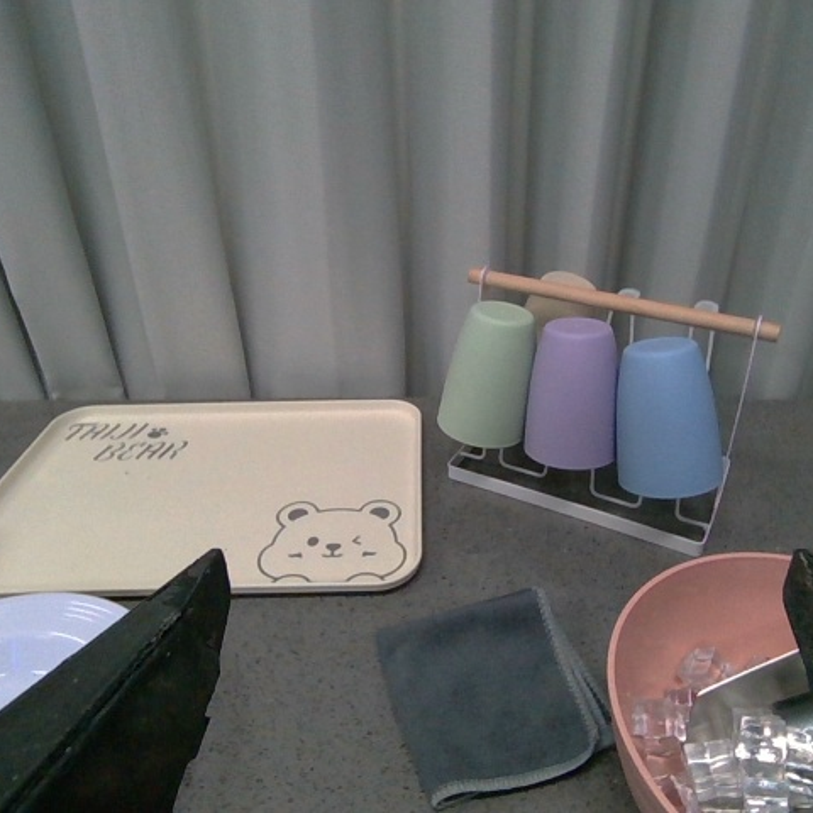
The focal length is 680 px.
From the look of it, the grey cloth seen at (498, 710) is 40.9cm from the camera.
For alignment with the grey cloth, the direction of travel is right.
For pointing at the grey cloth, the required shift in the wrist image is down.
